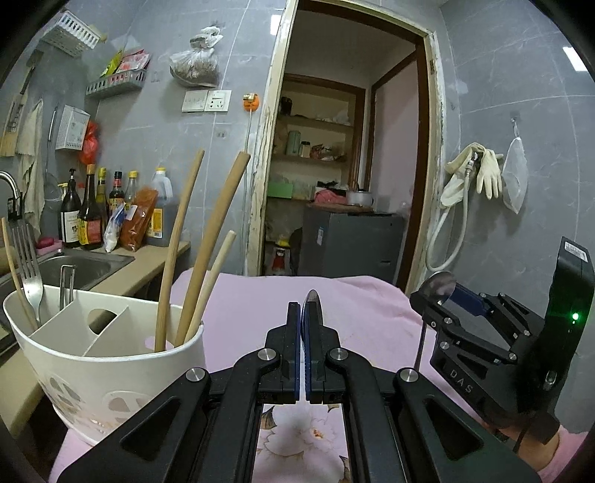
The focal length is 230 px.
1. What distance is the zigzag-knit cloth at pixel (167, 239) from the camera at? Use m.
No zigzag-knit cloth in view
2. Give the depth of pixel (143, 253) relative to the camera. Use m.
Roughly 0.553 m
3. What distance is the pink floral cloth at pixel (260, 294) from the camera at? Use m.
Roughly 0.416 m
